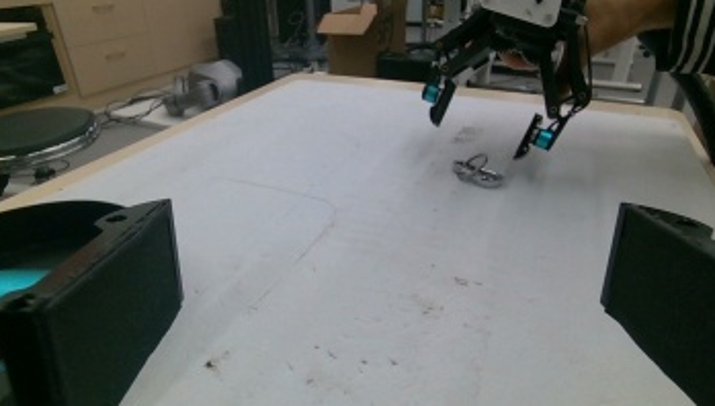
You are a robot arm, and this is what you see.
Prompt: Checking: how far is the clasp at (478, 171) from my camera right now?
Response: Roughly 38.5 cm

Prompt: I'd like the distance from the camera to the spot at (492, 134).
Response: Roughly 47.4 cm

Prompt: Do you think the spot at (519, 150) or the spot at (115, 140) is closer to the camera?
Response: The spot at (519, 150)

